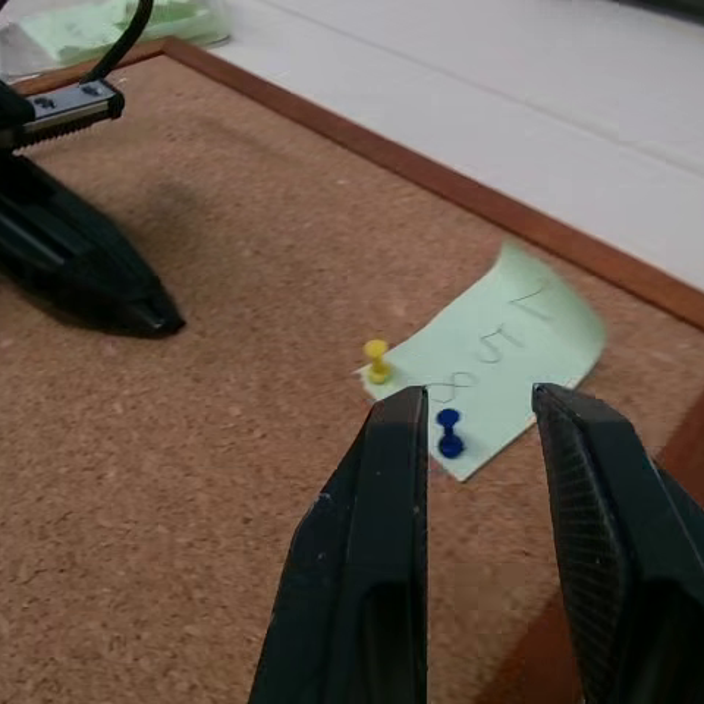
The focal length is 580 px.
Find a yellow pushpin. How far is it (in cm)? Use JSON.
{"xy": [380, 370], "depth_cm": 17.7}
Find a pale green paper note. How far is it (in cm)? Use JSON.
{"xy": [517, 330], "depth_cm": 19.3}
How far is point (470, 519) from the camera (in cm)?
14.9
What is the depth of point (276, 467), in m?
0.16
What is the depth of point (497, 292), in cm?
20.6
